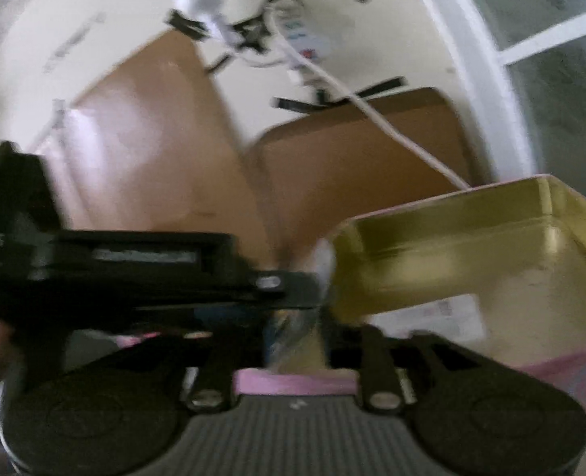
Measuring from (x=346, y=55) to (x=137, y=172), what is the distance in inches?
17.01

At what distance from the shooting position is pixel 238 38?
0.43 metres

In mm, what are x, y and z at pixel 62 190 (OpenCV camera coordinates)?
(-549, -116, 554)

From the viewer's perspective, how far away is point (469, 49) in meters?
0.35

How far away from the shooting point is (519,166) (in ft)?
1.25

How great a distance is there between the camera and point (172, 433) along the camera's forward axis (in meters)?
0.04

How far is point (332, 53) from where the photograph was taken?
42.3 centimetres

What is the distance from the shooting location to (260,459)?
0.131 feet

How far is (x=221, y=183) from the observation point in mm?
498

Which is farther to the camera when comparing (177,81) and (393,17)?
(177,81)

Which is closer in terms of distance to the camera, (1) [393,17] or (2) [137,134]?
(1) [393,17]

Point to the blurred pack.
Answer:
[291, 337]

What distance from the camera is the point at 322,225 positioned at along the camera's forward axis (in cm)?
47.4

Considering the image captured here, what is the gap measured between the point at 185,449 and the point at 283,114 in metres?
0.48

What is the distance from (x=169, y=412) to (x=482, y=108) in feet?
1.72

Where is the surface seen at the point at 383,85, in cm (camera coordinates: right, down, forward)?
(14.4, -24.6, 42.5)

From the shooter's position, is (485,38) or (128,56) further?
(128,56)

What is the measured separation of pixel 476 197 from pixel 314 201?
0.795 feet
